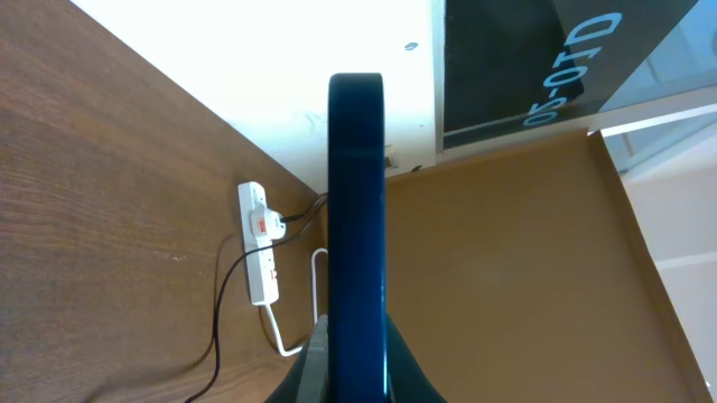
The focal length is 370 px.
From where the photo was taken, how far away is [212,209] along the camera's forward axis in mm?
528

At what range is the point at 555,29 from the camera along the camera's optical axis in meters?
0.62

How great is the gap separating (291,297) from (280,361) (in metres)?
0.13

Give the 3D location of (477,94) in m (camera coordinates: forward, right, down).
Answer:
(0.786, 0.257, -0.234)

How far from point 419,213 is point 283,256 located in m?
0.44

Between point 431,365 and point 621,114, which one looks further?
point 621,114

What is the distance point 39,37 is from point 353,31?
1.079 feet

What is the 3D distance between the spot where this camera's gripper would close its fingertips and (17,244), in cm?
30.8

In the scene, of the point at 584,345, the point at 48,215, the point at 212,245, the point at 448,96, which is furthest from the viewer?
the point at 584,345

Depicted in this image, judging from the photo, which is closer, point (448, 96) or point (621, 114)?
point (448, 96)

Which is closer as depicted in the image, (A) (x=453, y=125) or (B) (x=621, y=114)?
(A) (x=453, y=125)

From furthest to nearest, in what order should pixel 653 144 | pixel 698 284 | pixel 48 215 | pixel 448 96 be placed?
1. pixel 698 284
2. pixel 653 144
3. pixel 448 96
4. pixel 48 215

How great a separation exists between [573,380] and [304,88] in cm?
87.6

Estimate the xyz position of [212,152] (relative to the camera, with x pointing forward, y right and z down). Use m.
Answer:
(0.561, -0.227, -0.077)

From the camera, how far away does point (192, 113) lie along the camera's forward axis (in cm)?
52.9

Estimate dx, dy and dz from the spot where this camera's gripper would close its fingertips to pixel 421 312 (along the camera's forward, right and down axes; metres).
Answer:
(0.864, 0.166, 0.258)

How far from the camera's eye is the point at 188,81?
508 millimetres

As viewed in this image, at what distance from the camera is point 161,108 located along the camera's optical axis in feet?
1.53

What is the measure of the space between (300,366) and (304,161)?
801 mm

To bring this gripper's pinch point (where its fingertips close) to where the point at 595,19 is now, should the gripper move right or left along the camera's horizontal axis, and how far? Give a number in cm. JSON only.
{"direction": "right", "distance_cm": 40.2}

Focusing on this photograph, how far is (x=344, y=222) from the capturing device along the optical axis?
0.221 feet

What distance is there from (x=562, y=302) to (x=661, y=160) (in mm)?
1138

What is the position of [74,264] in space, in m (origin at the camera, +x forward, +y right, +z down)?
(0.308, -0.244, 0.053)

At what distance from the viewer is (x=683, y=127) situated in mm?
1392

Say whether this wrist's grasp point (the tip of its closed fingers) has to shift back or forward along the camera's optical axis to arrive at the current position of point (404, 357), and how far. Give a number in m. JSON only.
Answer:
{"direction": "back", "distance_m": 0.026}

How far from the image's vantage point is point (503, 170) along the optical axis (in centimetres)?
99.7

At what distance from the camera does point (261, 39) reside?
46.1 centimetres
